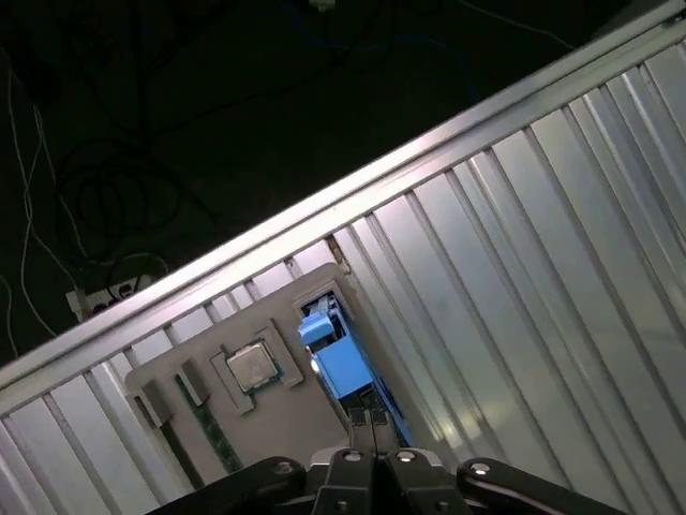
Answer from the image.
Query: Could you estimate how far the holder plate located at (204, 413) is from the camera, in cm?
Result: Approximately 34.1 centimeters.
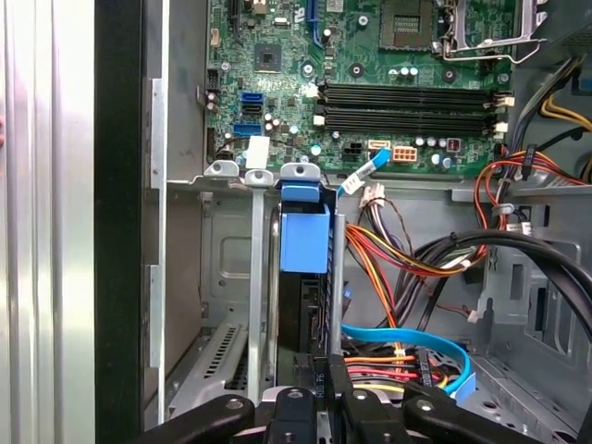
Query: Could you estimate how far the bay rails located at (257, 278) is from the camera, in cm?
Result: Approximately 16.7 centimeters.
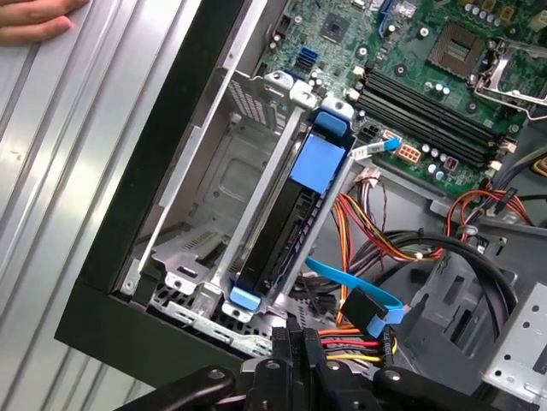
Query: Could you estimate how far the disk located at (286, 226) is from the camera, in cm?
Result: Approximately 18.8 centimeters.
